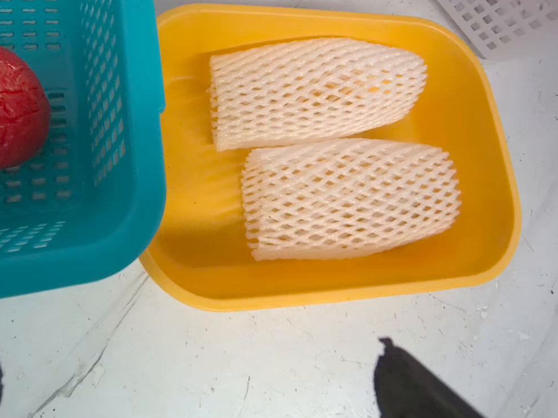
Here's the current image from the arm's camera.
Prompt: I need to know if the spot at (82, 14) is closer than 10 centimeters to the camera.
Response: nope

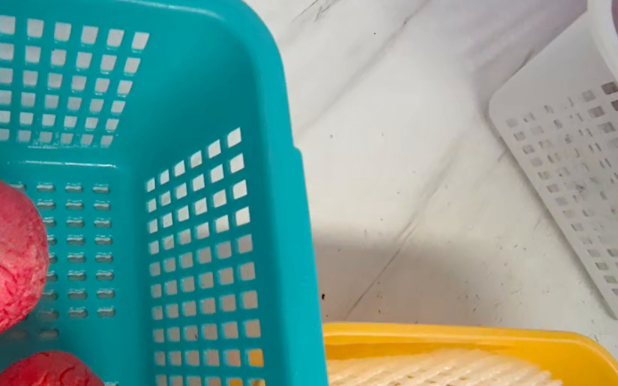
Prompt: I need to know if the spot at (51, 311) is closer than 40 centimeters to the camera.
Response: yep

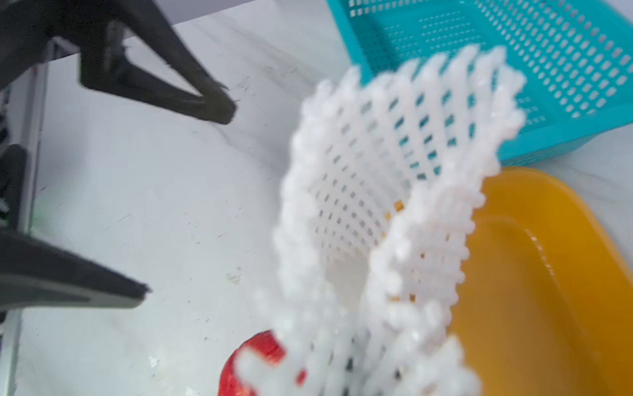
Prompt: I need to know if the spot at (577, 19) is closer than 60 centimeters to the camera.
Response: yep

